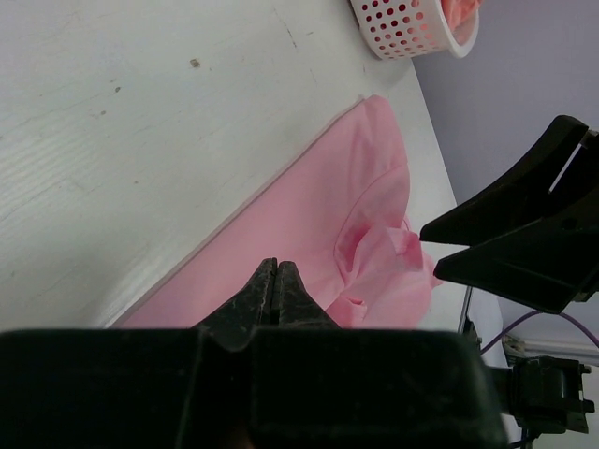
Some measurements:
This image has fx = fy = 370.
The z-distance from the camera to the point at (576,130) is 9.1 inches.
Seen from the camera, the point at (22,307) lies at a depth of 5.4 inches.
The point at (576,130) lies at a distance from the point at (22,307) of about 12.3 inches.
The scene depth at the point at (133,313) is 6.7 inches.
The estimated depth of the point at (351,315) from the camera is 10.7 inches.
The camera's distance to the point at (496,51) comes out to 20.4 inches.
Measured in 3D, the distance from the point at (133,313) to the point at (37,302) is 1.6 inches.
